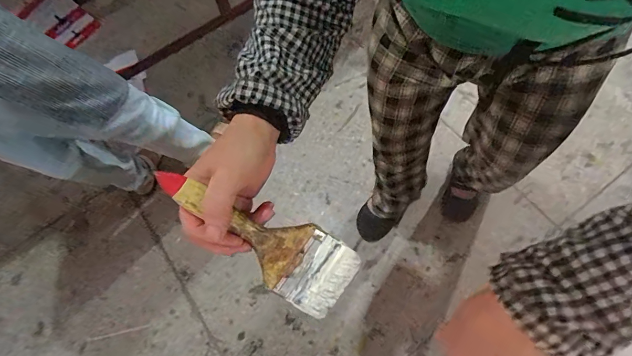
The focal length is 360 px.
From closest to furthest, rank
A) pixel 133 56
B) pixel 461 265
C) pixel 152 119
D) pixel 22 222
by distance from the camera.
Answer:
pixel 152 119 < pixel 461 265 < pixel 22 222 < pixel 133 56

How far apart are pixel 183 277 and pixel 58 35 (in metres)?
1.249

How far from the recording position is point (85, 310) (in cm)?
107.8

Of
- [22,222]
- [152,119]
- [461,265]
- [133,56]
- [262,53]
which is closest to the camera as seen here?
[262,53]

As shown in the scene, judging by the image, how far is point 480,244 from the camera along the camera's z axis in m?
1.068

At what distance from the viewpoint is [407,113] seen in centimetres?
66.7

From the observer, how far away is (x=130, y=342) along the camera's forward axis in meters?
1.033

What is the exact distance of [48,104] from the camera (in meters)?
0.743

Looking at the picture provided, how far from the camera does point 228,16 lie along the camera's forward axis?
1.140 metres

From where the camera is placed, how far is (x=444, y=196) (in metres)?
1.103

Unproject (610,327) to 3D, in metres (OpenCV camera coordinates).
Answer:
(0.194, 0.098, 0.239)

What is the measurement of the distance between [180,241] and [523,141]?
0.988m

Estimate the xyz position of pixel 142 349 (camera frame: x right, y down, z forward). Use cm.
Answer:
(-49.0, 48.5, 102.5)

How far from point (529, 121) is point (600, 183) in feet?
2.372

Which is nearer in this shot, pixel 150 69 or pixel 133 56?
pixel 150 69

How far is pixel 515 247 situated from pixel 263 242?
3.230 feet

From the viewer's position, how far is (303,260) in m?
0.337

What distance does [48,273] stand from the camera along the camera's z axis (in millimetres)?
1110

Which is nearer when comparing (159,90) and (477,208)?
(477,208)

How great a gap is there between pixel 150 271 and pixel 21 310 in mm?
378

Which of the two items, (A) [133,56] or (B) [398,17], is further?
(A) [133,56]

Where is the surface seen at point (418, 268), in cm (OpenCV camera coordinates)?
(29.9, 26.5, 106.2)

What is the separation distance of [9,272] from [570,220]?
1.681m
